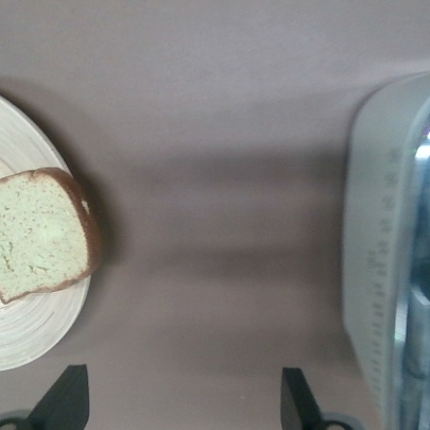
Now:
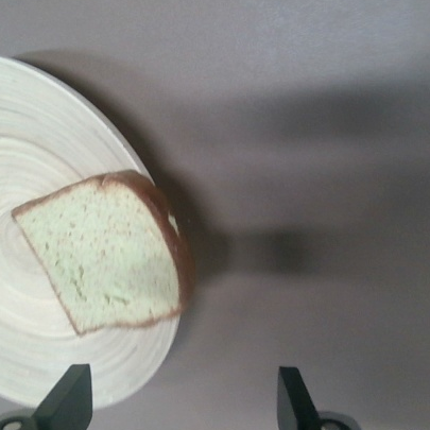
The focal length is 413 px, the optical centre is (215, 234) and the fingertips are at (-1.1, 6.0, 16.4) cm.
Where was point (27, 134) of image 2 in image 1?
out of view
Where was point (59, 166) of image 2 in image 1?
out of view
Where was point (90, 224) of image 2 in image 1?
[21, 207]
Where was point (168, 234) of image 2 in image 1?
[81, 212]
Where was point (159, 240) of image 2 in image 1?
[74, 217]
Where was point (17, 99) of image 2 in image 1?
out of view
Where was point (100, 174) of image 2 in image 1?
[31, 169]
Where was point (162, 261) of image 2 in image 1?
[75, 233]
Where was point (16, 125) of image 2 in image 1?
out of view
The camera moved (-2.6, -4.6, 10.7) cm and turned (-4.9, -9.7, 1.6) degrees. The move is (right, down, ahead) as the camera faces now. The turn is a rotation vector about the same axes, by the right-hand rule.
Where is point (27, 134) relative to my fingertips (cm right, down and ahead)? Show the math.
Same point in image 1: out of view, so can't triangulate
Depth: about 30.3 cm
Right of the camera = (x - centre x) * depth / focal length = (27 - 215) * 30.3 / 413 = -13.8 cm
Down from the camera = (y - centre y) * depth / focal length = (134 - 234) * 30.3 / 413 = -7.3 cm
From the fingertips = (right, down, depth) - fingertips = (-13.8, -7.3, 30.3) - (-1.1, 6.0, 16.4) = (-12.7, -13.3, 13.9) cm
If I closed now, would that point be between the fingertips? no
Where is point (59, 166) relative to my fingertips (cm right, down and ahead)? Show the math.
Same point in image 1: out of view, so can't triangulate
Depth: about 31.0 cm
Right of the camera = (x - centre x) * depth / focal length = (59 - 215) * 31.0 / 413 = -11.7 cm
Down from the camera = (y - centre y) * depth / focal length = (166 - 234) * 31.0 / 413 = -5.1 cm
From the fingertips = (right, down, depth) - fingertips = (-11.7, -5.1, 31.0) - (-1.1, 6.0, 16.4) = (-10.6, -11.1, 14.6) cm
If I closed now, would that point be between the fingertips? no
